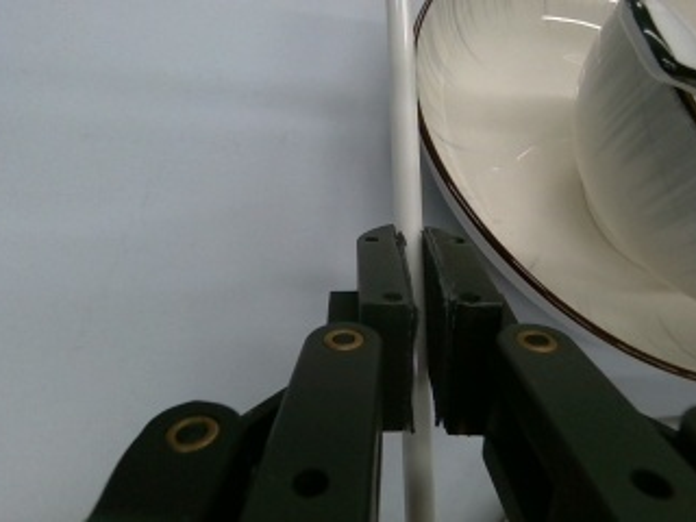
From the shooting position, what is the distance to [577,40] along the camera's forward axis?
19.6cm

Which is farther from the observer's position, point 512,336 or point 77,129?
point 77,129

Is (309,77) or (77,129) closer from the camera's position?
(77,129)

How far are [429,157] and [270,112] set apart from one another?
0.239 feet

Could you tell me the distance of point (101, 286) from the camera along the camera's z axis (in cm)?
13.1

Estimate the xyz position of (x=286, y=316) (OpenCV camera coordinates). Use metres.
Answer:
(-0.018, 0.016, 0.137)

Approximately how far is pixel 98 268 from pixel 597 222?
159 mm

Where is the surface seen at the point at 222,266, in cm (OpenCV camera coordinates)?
(-3.7, 0.2, 14.0)

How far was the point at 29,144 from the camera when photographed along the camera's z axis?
0.144 m

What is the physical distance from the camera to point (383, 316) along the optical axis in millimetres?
78

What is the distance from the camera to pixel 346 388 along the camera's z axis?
0.207ft

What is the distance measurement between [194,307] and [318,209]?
0.162 feet

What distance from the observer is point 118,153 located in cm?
14.9

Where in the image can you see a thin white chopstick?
[403, 164]

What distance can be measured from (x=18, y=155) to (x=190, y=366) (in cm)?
8.3

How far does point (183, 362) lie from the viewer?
5.01 inches

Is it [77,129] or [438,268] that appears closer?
[438,268]

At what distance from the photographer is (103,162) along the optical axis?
0.481 ft
